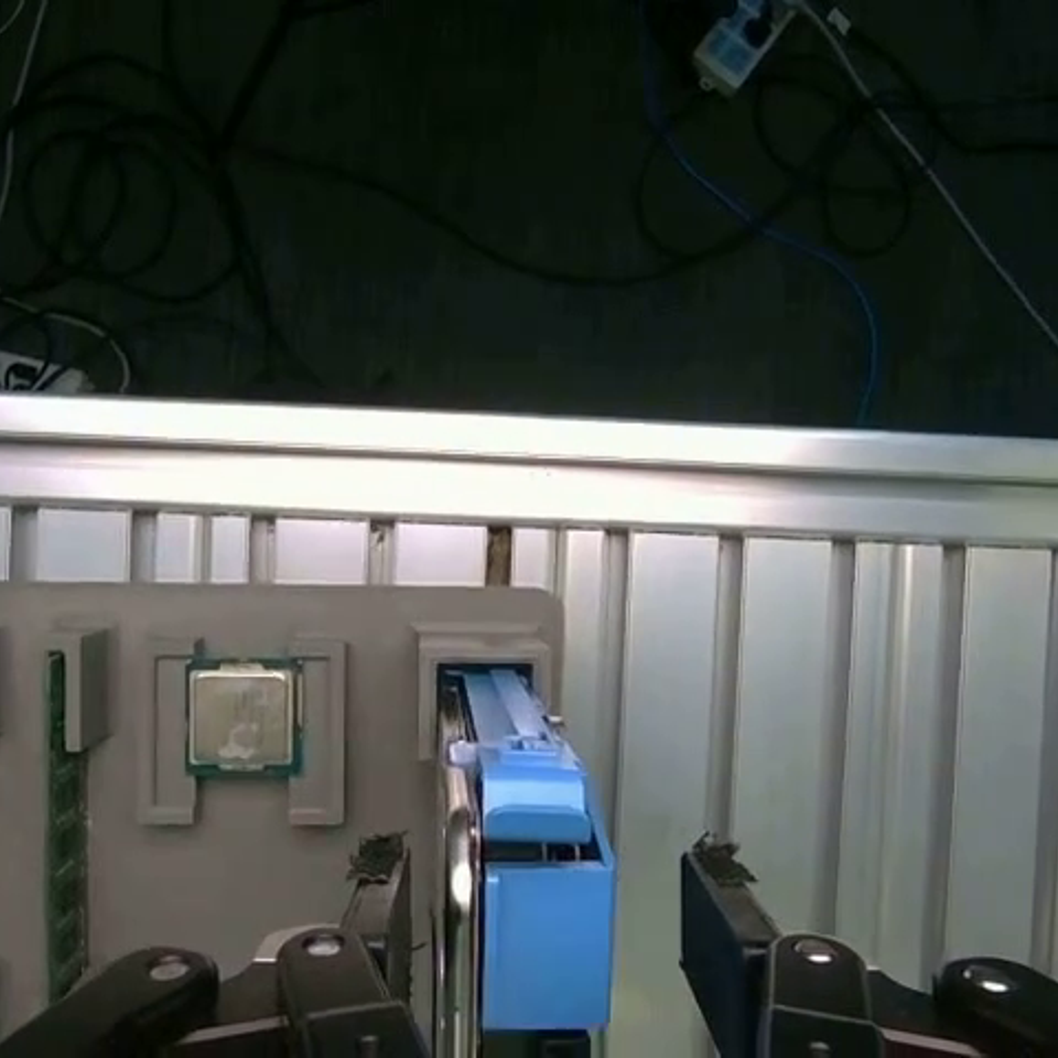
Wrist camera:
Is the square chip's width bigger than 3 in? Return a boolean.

False

